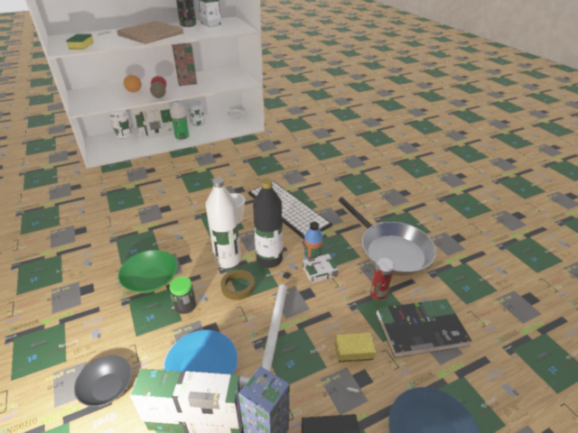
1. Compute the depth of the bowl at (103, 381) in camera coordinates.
100 cm.
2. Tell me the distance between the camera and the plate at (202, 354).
106 cm.
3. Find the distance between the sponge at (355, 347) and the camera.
104 cm.
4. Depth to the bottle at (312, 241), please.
127 cm.
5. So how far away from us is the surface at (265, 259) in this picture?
128 cm.
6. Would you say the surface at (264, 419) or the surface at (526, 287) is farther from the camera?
The surface at (526, 287).
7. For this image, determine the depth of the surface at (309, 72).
272 cm.
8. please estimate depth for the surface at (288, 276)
127 cm.
